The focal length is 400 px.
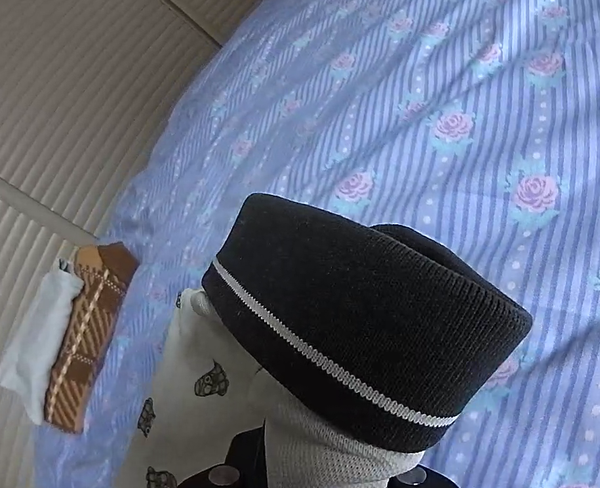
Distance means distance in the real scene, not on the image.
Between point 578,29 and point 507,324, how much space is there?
0.245 m

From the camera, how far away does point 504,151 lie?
18.3 centimetres

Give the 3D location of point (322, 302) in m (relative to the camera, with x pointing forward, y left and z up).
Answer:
(0.067, -0.004, -0.010)

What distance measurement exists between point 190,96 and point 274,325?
2.474ft

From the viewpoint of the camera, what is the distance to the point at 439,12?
0.982 ft

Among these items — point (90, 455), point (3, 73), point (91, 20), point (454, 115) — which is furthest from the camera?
point (91, 20)

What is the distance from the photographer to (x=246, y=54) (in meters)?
0.616

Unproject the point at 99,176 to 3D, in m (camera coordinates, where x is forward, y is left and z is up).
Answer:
(1.145, 0.626, 0.223)

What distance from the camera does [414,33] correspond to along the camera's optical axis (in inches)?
12.06

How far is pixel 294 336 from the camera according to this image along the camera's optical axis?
68 mm

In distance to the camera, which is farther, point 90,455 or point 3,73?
point 3,73

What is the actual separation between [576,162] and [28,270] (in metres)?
1.229

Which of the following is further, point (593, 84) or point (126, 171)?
point (126, 171)

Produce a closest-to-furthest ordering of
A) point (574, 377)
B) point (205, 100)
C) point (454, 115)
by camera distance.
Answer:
1. point (574, 377)
2. point (454, 115)
3. point (205, 100)

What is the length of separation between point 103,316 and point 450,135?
0.412m

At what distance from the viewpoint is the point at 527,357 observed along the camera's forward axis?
0.138m

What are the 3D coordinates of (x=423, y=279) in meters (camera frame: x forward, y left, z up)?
(0.061, -0.019, -0.005)

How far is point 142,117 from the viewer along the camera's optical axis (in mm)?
1244

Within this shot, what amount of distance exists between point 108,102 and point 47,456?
3.514 feet

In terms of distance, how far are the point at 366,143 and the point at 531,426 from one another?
204mm

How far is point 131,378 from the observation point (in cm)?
34.9

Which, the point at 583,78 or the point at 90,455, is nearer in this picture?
the point at 583,78

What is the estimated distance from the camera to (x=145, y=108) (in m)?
1.252
